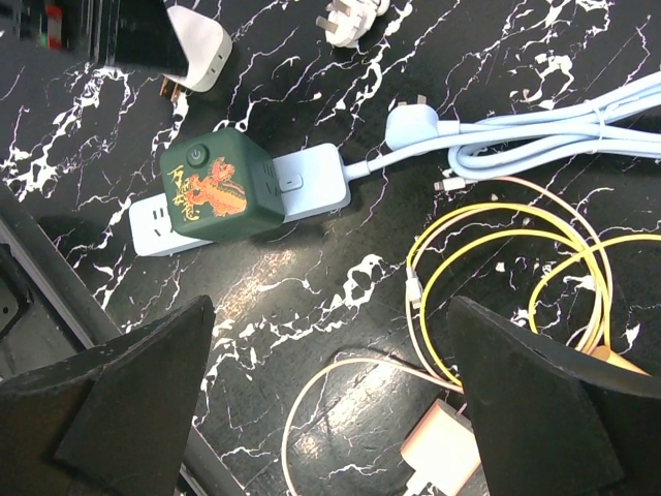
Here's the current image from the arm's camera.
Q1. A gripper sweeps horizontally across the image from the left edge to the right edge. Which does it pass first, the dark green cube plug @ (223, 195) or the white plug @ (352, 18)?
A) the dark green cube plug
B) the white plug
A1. A)

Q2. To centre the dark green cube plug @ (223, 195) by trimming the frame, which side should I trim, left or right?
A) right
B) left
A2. A)

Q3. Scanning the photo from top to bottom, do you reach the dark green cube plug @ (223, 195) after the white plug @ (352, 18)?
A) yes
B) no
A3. A)

